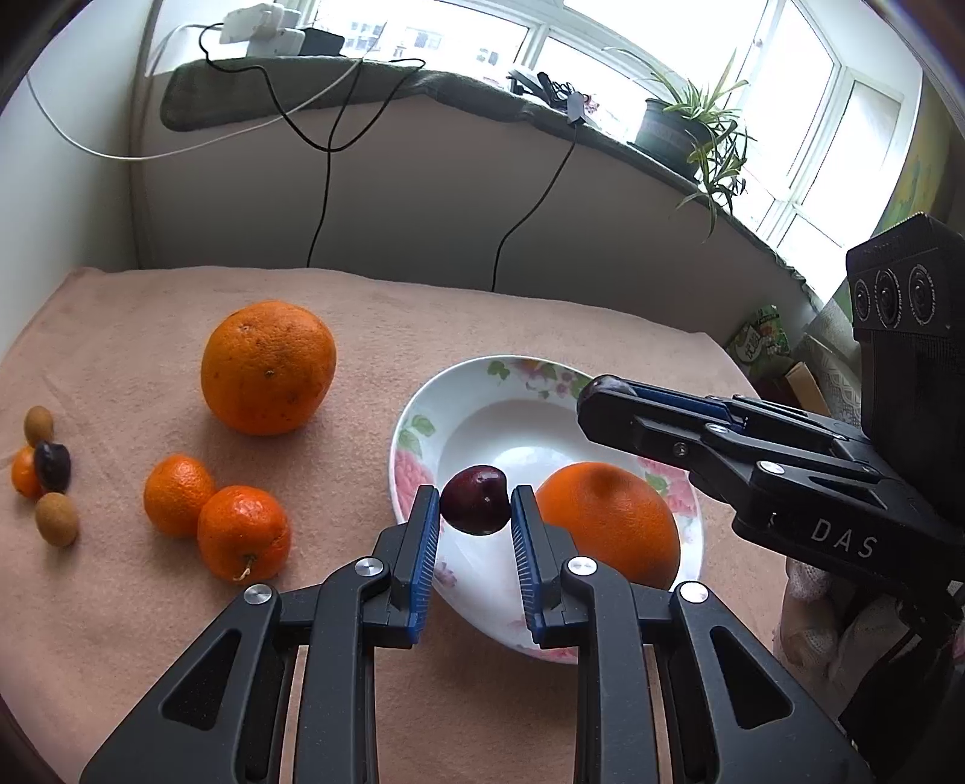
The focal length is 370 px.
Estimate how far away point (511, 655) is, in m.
0.134
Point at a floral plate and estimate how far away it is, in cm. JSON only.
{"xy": [423, 435], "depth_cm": 17.6}
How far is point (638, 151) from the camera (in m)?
0.386
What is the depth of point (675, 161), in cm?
43.8
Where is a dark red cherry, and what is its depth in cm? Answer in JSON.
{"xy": [475, 499], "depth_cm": 11.5}
